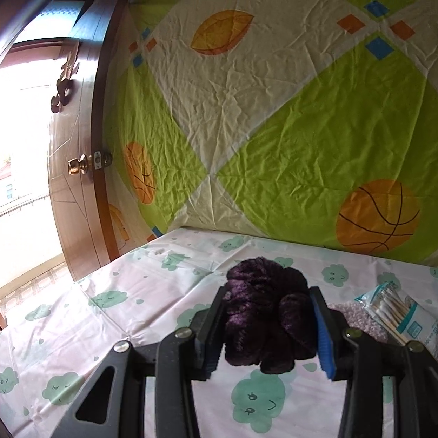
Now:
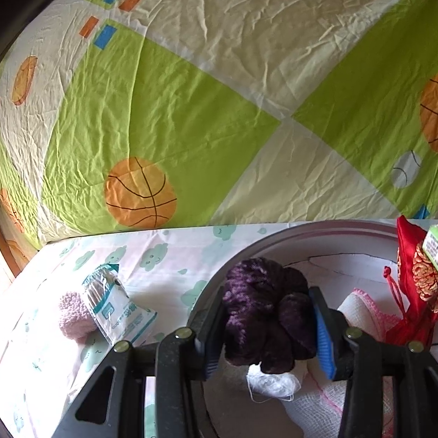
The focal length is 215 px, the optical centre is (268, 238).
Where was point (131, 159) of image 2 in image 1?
[396, 183]
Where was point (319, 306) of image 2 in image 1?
on the gripper
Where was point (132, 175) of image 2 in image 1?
[389, 198]
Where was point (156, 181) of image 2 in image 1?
[409, 212]
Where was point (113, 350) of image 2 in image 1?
on the gripper
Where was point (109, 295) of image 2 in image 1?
[412, 316]
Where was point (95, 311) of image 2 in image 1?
[400, 331]
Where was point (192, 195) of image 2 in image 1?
[426, 235]
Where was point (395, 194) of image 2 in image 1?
out of view
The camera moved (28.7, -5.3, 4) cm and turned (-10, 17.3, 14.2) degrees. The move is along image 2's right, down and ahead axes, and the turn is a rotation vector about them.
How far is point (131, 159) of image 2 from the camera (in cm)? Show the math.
In image 1: (396, 183)
Lens distortion: too large to triangulate
Estimated depth ~ 26.6 cm
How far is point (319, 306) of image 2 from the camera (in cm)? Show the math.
In image 1: it moves with the camera, so can't triangulate
Estimated depth ~ 9.6 cm
